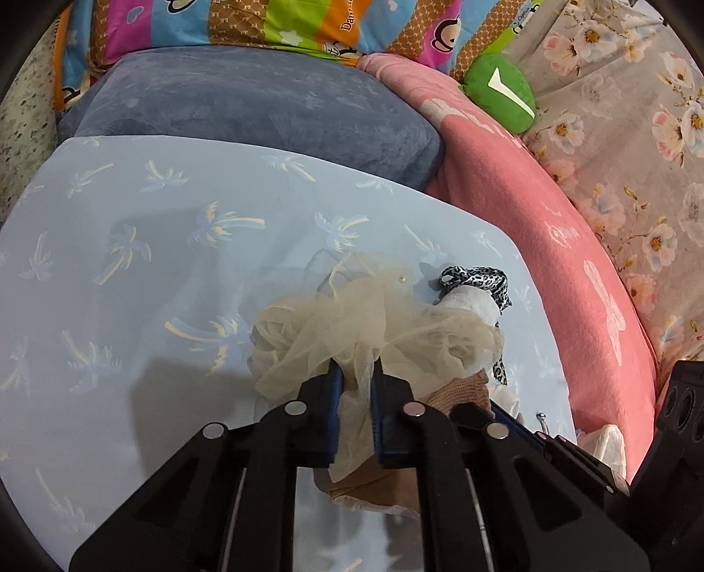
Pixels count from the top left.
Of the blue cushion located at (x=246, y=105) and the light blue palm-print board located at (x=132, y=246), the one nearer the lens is the light blue palm-print board.
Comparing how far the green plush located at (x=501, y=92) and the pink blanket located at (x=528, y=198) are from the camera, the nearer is the pink blanket.
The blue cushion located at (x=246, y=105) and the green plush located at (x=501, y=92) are 0.980 meters apart.
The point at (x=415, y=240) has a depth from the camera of 0.255 meters.
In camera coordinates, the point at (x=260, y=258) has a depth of 0.176 meters.
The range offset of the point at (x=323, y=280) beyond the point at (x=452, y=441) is 0.125 meters.
